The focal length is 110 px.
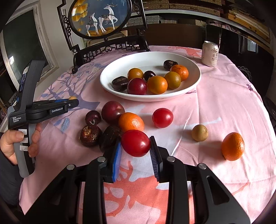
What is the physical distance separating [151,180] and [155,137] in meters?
0.064

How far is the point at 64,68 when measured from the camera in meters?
1.050

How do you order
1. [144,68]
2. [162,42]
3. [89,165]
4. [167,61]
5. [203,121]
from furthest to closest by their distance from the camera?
[162,42], [144,68], [167,61], [203,121], [89,165]

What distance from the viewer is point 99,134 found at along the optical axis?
158mm

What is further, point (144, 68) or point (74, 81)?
point (74, 81)

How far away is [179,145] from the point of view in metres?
0.138

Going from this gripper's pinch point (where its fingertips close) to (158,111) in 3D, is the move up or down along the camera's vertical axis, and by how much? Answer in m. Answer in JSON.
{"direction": "up", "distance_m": 0.038}

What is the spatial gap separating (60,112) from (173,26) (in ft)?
3.785

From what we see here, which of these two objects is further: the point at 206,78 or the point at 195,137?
the point at 206,78

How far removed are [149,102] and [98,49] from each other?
1.425 ft

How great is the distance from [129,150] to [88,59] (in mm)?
549

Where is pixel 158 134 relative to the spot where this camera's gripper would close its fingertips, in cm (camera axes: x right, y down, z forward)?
(3.2, -0.3, 2.8)

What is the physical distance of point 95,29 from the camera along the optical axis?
35.8 cm

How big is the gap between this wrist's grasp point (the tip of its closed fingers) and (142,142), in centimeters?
3.0

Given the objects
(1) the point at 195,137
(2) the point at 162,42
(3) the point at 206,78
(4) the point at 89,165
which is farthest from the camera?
(2) the point at 162,42

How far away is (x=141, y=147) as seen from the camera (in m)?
0.099

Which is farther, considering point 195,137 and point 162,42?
point 162,42

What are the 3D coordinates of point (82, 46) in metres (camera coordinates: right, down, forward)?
(-0.786, -0.958, 1.177)

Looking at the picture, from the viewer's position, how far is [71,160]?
14.2cm

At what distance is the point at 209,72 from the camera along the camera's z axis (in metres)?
0.245

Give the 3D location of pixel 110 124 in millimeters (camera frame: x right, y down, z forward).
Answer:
(-43, 19, 171)

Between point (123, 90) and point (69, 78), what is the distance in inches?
14.42

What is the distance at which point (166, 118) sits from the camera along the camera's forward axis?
14.8 cm

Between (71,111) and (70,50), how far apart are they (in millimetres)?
416

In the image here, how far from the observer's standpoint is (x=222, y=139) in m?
0.124

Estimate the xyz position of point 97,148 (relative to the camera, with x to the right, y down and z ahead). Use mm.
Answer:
(-62, 58, 154)

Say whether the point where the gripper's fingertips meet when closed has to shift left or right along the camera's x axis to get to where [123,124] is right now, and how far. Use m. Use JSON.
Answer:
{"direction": "left", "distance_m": 0.019}
